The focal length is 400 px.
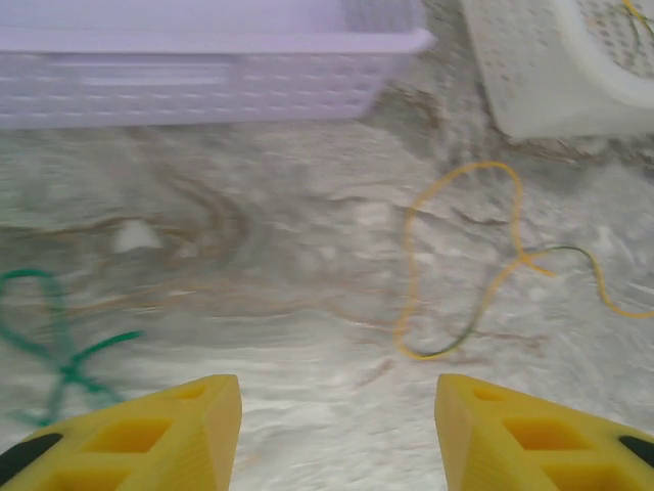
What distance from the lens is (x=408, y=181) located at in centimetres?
25.5

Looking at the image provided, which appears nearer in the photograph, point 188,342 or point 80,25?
point 188,342

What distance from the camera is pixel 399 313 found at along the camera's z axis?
232 millimetres

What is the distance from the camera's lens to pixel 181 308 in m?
0.207

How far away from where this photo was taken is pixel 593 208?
0.927 feet

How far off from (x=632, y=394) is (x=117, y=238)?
1.054ft

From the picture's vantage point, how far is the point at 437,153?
0.265m

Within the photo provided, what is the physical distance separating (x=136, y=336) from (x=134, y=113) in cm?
11.5

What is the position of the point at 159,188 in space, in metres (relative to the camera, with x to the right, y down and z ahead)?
(-0.095, -0.032, 0.220)

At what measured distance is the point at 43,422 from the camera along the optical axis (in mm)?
181

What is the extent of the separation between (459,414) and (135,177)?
206 mm

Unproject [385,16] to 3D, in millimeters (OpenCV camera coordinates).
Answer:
(29, -124, 216)

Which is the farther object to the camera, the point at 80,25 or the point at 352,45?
the point at 80,25

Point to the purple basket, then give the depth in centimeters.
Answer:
(204, 72), 17.7 centimeters

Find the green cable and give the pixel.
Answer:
(60, 358)

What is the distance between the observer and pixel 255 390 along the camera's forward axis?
0.672 ft

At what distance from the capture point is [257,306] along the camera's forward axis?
0.215m

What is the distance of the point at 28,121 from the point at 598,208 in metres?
0.356

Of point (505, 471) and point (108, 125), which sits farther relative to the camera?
point (108, 125)
